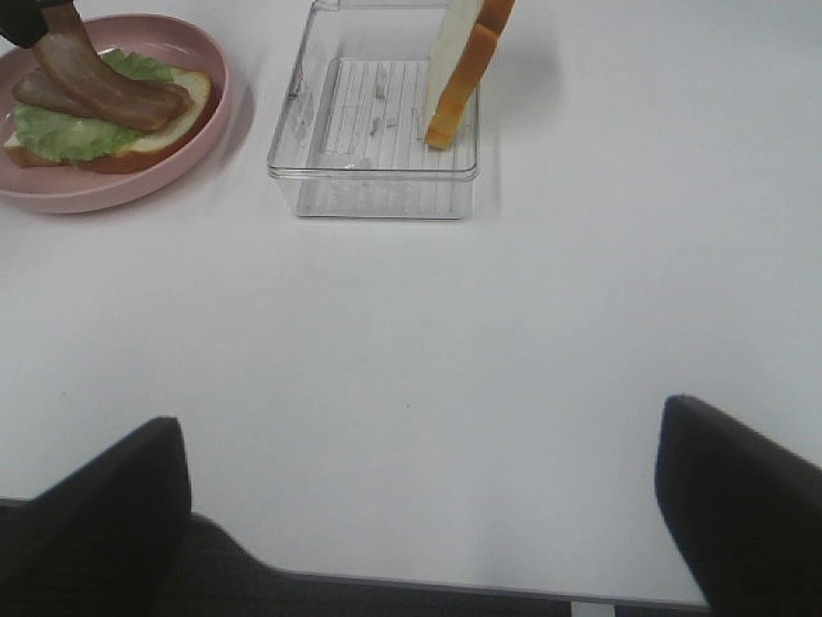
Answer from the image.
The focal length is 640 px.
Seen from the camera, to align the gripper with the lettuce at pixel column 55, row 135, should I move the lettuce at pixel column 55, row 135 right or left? Right.
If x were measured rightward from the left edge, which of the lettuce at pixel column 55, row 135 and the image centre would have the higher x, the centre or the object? The centre.
